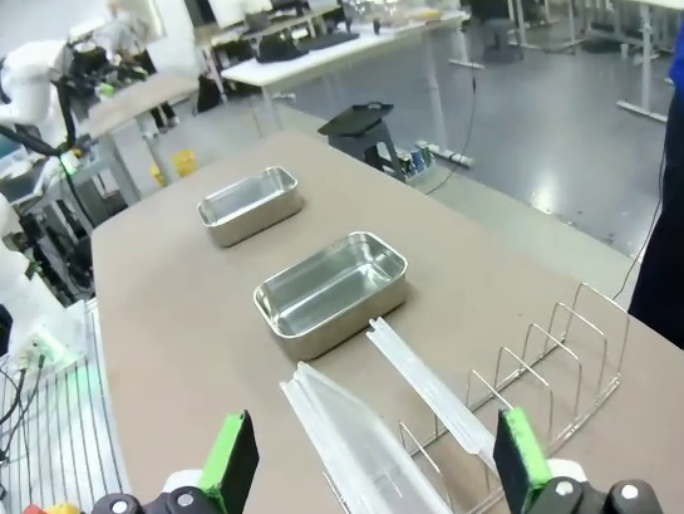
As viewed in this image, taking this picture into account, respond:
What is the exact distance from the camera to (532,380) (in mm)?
437

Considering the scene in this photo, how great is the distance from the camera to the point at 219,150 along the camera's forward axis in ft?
11.962

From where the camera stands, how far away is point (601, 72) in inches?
133.61

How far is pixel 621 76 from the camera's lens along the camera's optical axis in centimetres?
324.4

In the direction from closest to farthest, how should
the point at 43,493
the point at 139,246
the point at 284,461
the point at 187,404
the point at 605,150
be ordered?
1. the point at 284,461
2. the point at 187,404
3. the point at 43,493
4. the point at 139,246
5. the point at 605,150

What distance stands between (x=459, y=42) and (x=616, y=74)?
174.7 cm

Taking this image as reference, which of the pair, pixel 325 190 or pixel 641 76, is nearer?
pixel 325 190

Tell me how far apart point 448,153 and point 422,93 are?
1233 mm

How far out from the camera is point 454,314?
541 mm

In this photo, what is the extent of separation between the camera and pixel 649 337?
429 mm

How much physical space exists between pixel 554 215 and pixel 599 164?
1.991ft

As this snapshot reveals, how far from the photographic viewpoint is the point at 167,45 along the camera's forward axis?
4.938 m

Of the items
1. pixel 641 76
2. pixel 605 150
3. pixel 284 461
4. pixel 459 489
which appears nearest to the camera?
pixel 459 489

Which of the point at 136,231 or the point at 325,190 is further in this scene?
the point at 136,231

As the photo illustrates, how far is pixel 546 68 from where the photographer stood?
367.8cm

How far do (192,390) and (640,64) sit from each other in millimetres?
4591

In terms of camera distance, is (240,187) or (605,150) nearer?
(240,187)

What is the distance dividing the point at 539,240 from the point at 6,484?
6.936 ft

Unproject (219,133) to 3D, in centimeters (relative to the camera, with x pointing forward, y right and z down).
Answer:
(398.5, -112.9, -113.9)

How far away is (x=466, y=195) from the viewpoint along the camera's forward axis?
2370 mm

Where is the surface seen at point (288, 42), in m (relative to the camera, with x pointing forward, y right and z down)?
(1.863, -0.239, -0.957)

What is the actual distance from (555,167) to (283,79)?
5.263 feet

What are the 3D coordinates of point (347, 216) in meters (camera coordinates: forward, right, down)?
(0.773, 0.008, -0.069)
